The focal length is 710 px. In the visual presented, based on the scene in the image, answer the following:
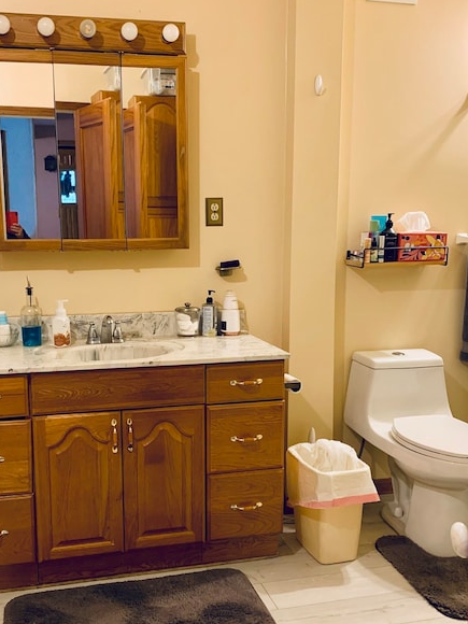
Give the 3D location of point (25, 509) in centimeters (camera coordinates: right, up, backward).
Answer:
(-75, -71, -248)

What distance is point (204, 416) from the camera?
8.70 ft

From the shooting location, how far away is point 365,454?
3381mm

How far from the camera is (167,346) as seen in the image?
289 centimetres

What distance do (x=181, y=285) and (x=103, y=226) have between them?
0.44 metres

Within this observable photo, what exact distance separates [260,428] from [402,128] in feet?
4.98

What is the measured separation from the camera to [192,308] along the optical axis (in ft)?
10.1

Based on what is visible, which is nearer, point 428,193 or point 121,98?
point 121,98

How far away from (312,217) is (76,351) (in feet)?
3.78

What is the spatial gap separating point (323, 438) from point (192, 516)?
2.65 ft

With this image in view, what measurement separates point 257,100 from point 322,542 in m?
1.85

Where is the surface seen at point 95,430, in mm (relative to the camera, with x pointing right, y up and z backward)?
(-499, -427, -2519)

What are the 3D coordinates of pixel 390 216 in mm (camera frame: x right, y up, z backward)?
(686, 416, -3213)

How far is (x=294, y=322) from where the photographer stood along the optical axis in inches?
124

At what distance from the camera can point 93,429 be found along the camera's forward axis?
2517 mm

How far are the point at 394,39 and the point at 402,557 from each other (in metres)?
2.19

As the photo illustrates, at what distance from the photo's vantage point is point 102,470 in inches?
100

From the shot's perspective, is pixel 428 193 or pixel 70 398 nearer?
pixel 70 398

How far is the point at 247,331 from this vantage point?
320 cm

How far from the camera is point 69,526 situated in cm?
253

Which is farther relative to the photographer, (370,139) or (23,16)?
(370,139)
